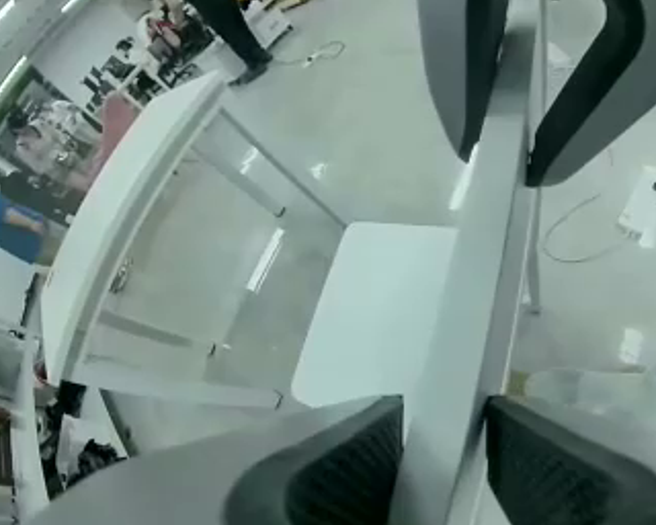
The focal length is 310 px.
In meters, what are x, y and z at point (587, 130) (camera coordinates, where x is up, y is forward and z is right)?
(0.046, 0.074, 0.085)

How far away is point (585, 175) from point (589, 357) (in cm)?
62.7

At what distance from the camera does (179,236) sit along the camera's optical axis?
224.4cm

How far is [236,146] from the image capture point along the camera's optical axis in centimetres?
231.4

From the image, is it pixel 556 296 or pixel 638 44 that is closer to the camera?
pixel 638 44

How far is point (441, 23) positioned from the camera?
77 mm

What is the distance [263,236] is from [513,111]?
160.0cm

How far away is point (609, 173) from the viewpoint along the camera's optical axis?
71.7cm

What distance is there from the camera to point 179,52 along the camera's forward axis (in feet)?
15.39

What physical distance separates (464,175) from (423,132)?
35.4 centimetres

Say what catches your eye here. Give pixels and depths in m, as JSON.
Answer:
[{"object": "thin white backrest", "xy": [490, 228], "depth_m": 0.098}]

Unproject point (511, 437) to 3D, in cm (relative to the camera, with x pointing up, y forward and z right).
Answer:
(-6.0, 8.2, 5.5)

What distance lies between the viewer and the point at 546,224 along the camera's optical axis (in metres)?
0.81

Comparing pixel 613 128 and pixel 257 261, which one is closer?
pixel 613 128

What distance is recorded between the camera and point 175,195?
263.0 centimetres

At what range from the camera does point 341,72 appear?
198.3 centimetres

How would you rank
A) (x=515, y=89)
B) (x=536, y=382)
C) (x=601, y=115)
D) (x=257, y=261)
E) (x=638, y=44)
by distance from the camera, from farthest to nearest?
(x=257, y=261)
(x=536, y=382)
(x=515, y=89)
(x=601, y=115)
(x=638, y=44)

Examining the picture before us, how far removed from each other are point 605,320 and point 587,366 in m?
0.14
